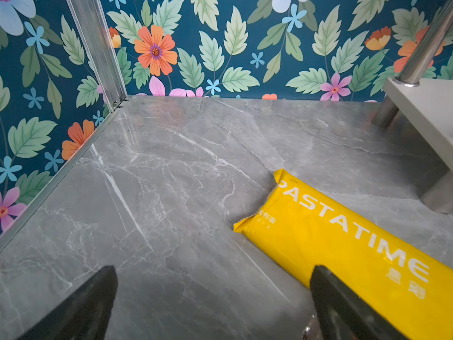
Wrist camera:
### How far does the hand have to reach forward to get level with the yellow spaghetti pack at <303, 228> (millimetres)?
73 millimetres

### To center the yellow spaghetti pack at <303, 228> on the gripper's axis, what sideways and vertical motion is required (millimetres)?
78 millimetres to the right, 44 millimetres down

